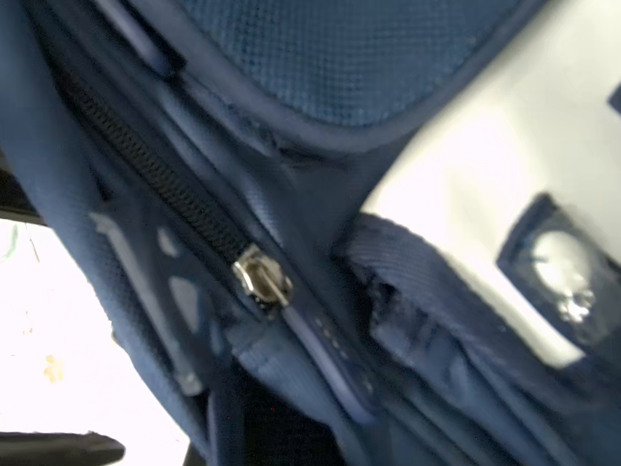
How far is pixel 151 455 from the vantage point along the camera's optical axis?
6.40 inches

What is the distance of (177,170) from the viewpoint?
0.076 meters

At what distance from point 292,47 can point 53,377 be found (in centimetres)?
19.6

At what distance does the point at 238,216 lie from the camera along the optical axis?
3.24 inches

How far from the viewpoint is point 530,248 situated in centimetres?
9.8

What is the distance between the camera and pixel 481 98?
98 mm

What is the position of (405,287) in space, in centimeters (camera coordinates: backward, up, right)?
(-9.2, -1.2, 2.2)

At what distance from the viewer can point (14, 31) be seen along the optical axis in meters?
0.058

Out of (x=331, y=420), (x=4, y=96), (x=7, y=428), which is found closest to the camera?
(x=4, y=96)

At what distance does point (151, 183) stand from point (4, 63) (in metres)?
0.036

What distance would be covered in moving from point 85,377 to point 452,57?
0.201 m

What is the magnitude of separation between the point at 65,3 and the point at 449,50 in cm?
8.7

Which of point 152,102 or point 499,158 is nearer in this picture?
point 152,102

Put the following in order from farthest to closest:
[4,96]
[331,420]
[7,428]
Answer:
[7,428] → [331,420] → [4,96]

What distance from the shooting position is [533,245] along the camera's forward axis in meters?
0.098

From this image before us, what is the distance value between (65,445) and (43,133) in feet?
0.231

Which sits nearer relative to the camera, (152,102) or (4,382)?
(152,102)

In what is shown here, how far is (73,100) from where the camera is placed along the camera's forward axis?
0.066m

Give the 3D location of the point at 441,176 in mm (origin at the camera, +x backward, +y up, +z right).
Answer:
(-94, 13, 30)

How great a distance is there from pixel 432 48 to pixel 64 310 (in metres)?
0.196

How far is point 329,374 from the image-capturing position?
0.089 metres

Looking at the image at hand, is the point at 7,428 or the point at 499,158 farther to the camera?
the point at 7,428

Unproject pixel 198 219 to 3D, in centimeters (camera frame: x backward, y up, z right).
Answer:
(-7.8, 0.3, -2.7)
